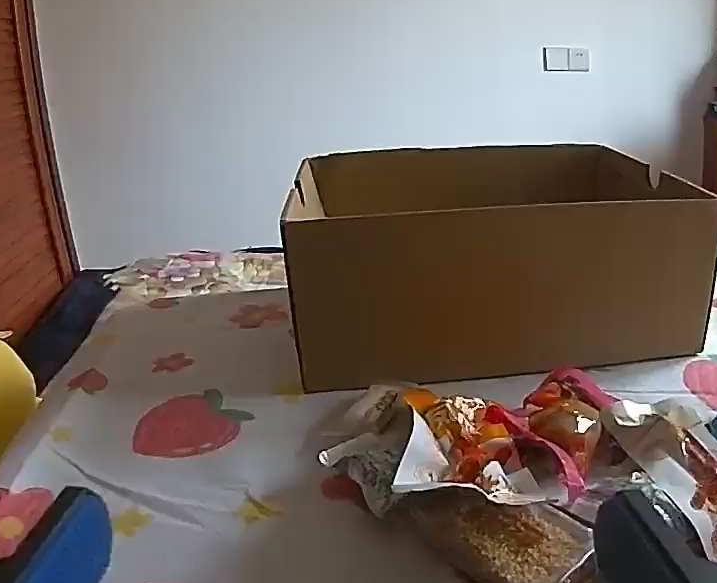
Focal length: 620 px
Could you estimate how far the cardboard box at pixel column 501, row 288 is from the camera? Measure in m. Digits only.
0.38
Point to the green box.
Green box not found
